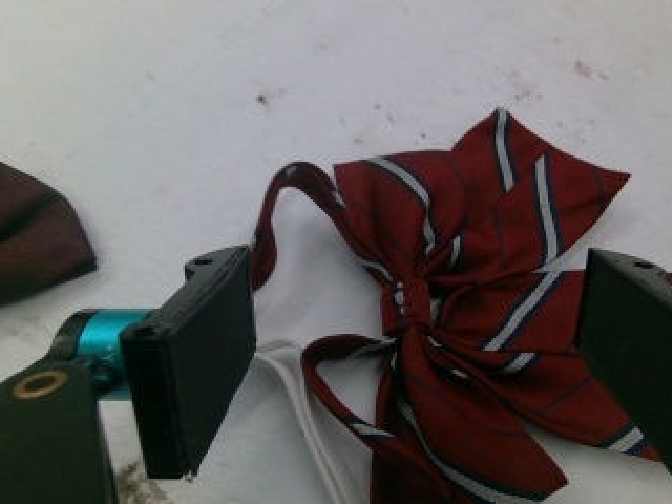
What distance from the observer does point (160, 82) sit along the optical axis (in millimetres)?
219

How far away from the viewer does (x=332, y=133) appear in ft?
0.644

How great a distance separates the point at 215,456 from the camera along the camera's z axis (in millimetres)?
146

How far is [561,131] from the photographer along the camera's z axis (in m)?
0.185

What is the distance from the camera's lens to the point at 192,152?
0.199m

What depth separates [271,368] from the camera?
0.155 metres

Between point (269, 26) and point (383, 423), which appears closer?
point (383, 423)

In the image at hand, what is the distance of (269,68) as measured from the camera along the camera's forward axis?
21.6 cm

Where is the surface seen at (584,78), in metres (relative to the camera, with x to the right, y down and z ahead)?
(0.112, -0.078, 0.195)

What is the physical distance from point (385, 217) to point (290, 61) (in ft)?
0.344

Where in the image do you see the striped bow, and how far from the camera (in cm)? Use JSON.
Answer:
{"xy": [452, 305], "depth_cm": 14.9}

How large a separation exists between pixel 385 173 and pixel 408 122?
1.55 inches

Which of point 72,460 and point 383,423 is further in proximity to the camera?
point 383,423

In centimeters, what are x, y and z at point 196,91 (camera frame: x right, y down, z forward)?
(-6.4, -7.4, 21.4)

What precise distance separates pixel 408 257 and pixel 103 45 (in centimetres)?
19.3

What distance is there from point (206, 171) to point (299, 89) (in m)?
0.057

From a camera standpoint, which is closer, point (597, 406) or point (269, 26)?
point (597, 406)

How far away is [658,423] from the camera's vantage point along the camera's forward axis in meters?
0.072
